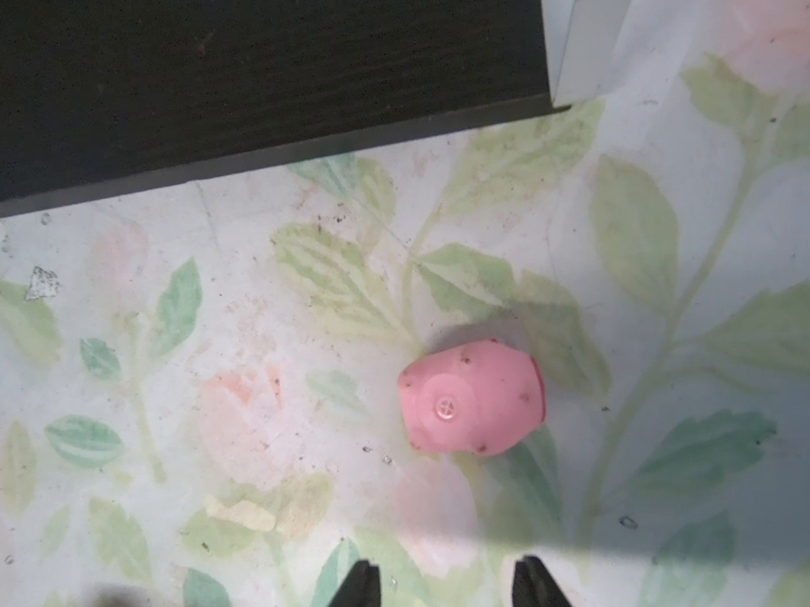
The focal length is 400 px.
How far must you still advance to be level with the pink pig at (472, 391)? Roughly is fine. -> 3 cm
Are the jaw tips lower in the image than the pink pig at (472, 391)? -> yes
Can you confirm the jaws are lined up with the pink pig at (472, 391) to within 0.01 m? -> no
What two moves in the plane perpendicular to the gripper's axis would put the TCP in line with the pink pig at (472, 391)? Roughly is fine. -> right by 1 cm; up by 3 cm
